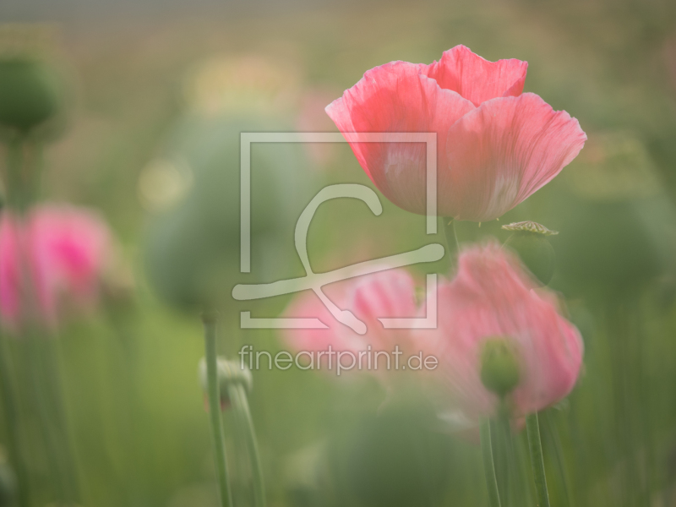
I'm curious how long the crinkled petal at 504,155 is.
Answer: 6.0 centimetres
